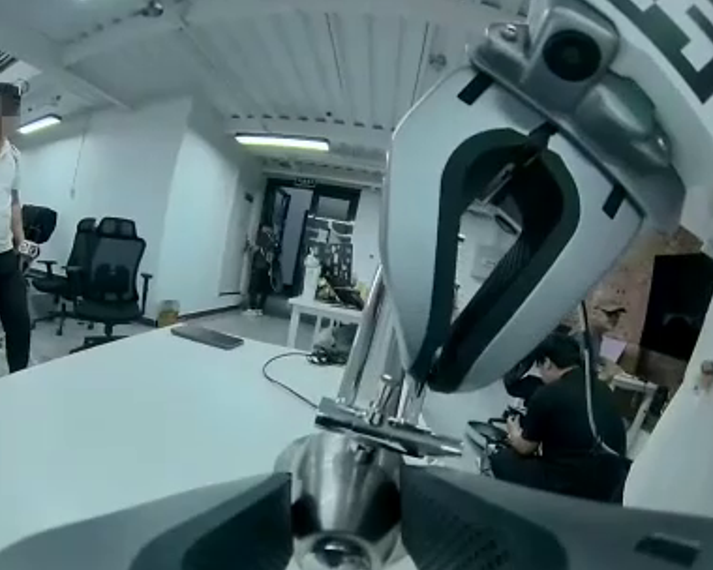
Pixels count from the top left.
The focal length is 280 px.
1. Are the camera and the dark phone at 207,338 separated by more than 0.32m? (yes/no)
Yes.
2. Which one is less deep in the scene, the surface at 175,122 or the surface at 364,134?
surface at 175,122
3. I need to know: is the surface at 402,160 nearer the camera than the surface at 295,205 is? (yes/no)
Yes.
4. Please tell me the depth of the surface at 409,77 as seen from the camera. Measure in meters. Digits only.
2.34
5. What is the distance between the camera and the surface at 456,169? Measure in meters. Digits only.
0.09
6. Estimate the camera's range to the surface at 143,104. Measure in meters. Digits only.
2.68
